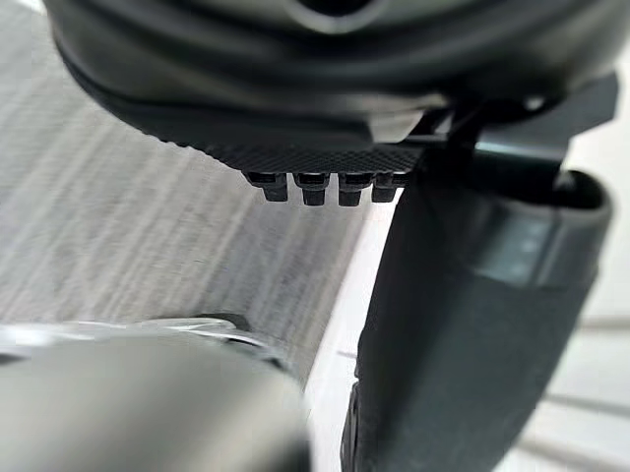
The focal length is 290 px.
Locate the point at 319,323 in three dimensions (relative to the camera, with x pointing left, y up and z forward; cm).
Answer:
(1.7, -16.0, 64.7)

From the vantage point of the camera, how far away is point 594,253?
0.04 metres

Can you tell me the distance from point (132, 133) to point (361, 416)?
74.2cm

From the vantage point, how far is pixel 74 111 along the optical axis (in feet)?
1.95

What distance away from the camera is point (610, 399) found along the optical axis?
0.17 metres

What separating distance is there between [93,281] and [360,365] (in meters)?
0.64

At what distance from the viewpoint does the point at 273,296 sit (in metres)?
0.63

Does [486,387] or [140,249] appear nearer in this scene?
[486,387]

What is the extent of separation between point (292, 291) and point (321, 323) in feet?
0.31

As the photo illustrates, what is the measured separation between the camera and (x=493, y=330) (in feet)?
0.16

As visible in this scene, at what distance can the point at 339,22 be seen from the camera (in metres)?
0.04

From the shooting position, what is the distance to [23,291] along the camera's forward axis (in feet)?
1.68

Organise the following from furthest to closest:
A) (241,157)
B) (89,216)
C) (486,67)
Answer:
(89,216)
(241,157)
(486,67)

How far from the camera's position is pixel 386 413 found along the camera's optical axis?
6.5 centimetres

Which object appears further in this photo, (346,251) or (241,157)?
(346,251)

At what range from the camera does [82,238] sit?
553 mm

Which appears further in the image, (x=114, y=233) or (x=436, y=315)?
(x=114, y=233)

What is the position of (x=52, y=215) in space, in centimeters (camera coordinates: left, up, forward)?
(51.3, 6.5, 54.7)

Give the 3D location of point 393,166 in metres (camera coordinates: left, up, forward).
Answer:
(-0.016, 0.020, 0.071)

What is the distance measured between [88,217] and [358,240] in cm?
55.7

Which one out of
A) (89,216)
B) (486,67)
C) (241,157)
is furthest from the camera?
(89,216)

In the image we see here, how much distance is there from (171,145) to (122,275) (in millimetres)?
290

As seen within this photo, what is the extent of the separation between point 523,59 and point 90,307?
0.69 metres
